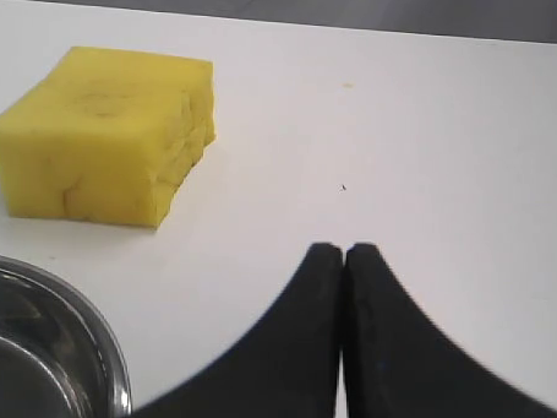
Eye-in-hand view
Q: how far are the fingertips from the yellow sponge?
0.283 m
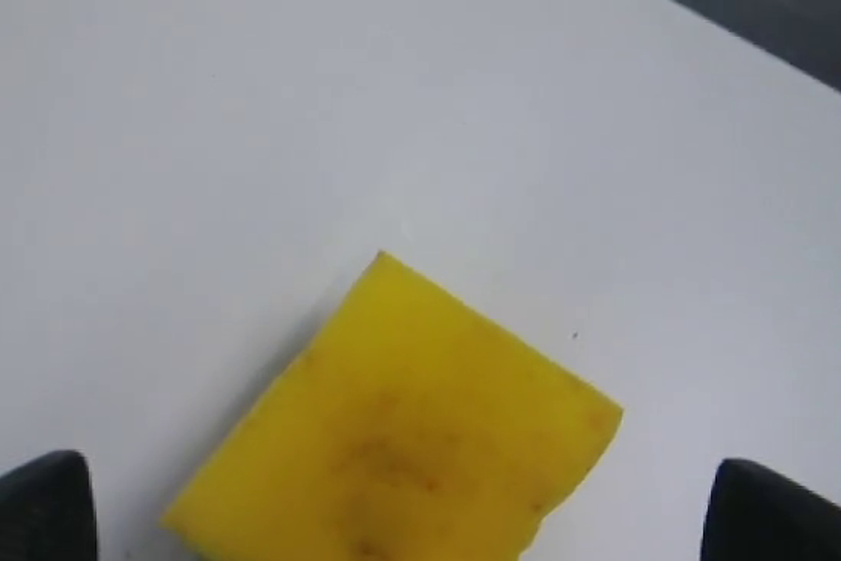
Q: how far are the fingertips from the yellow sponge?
0.131 m
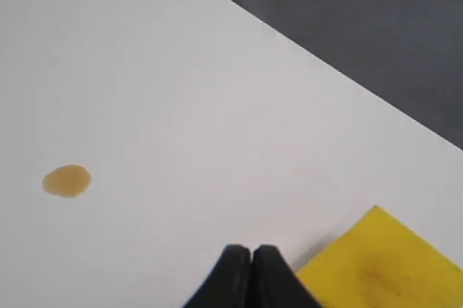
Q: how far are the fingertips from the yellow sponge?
0.291 m
